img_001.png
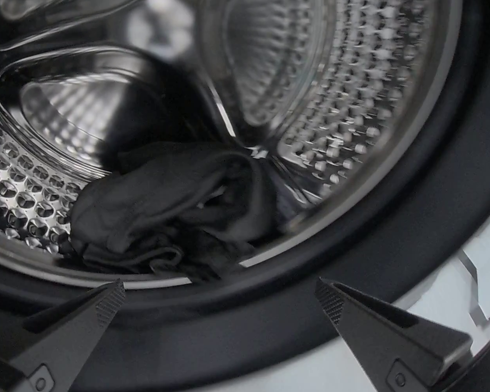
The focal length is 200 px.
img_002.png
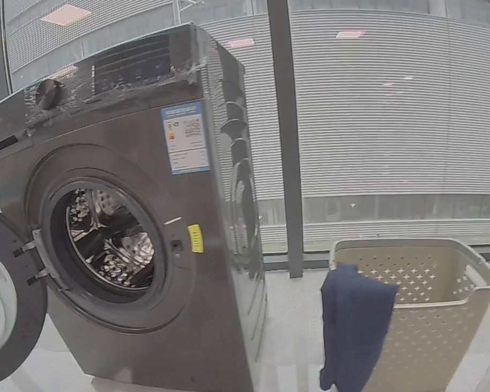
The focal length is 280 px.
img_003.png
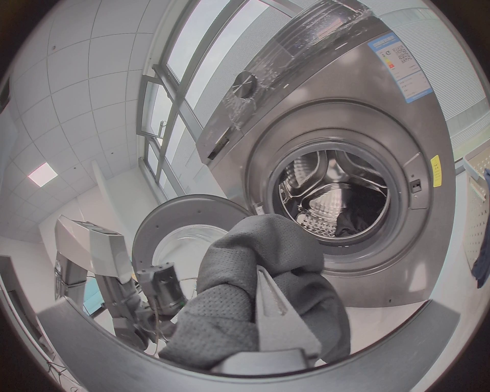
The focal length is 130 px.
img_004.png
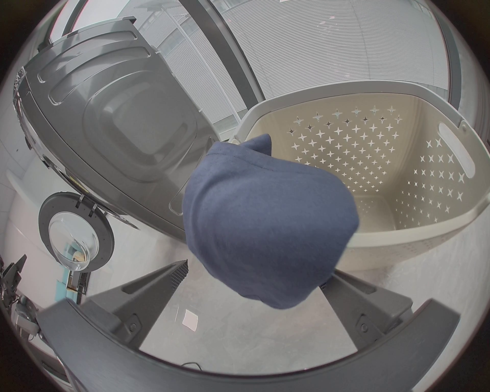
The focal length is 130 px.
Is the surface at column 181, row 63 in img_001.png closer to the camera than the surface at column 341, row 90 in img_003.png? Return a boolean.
false
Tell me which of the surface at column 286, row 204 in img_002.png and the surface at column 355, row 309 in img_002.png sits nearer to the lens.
the surface at column 355, row 309 in img_002.png
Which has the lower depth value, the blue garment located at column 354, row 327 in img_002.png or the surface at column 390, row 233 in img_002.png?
the blue garment located at column 354, row 327 in img_002.png
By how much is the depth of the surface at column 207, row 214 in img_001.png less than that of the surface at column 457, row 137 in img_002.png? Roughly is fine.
91 centimetres
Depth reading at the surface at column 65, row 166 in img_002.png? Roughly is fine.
53 centimetres
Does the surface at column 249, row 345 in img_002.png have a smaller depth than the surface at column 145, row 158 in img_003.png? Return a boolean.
true
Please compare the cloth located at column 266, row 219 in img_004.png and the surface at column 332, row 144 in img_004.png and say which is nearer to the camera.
the cloth located at column 266, row 219 in img_004.png
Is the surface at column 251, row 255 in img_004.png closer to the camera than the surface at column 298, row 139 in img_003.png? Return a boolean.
true
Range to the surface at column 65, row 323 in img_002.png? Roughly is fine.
66 centimetres
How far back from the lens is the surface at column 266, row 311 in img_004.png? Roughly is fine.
30 centimetres
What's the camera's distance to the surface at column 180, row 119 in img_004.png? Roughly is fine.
32 centimetres
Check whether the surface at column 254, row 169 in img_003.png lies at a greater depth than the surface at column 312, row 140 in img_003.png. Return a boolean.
true
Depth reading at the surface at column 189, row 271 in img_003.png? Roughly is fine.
32 centimetres
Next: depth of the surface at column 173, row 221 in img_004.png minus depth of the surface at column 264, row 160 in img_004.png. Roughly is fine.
17 centimetres
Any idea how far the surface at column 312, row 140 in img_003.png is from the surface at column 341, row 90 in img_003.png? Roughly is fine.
10 centimetres
